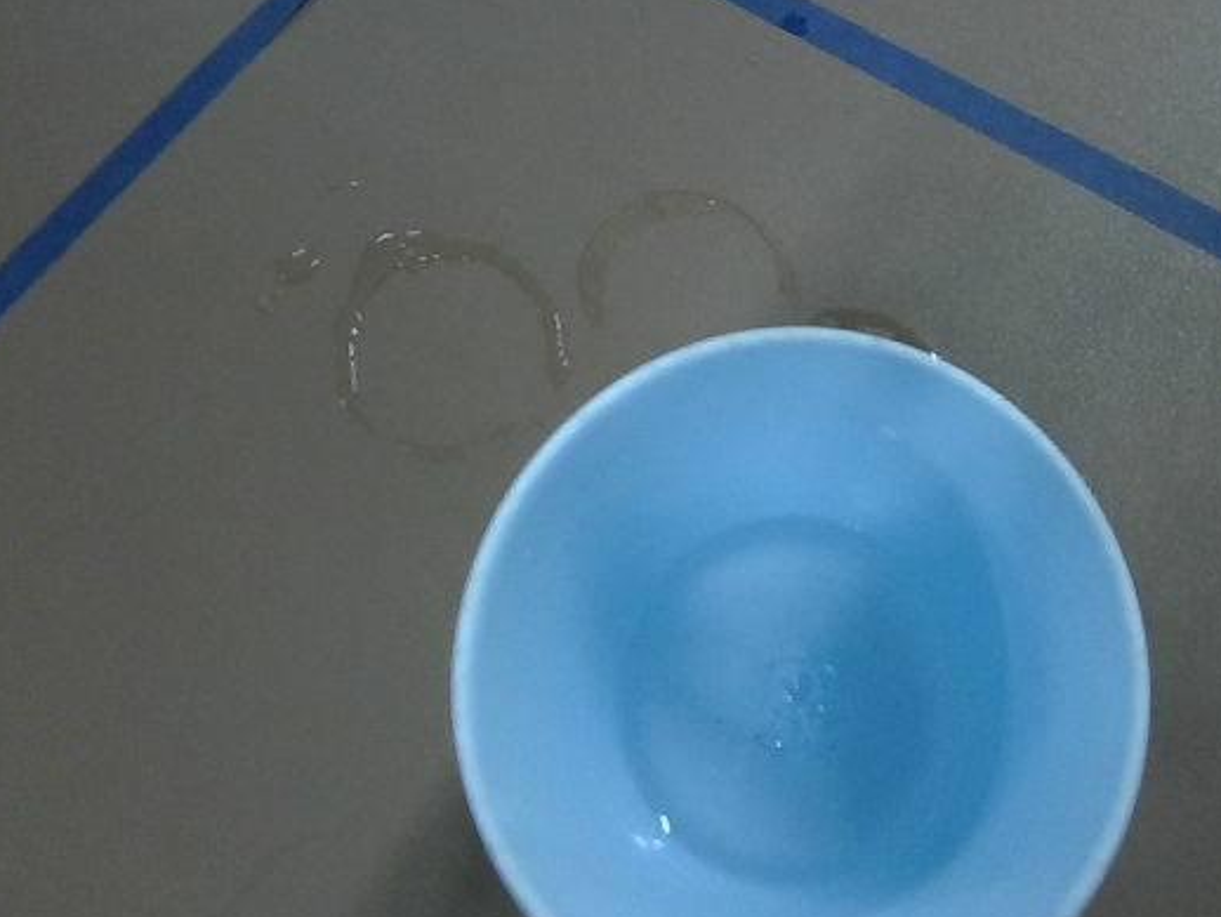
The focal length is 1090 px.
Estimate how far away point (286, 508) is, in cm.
21.6
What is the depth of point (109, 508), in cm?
21.8
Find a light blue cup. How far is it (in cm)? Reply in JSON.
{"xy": [802, 642], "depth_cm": 19.6}
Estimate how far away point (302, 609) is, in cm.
20.9
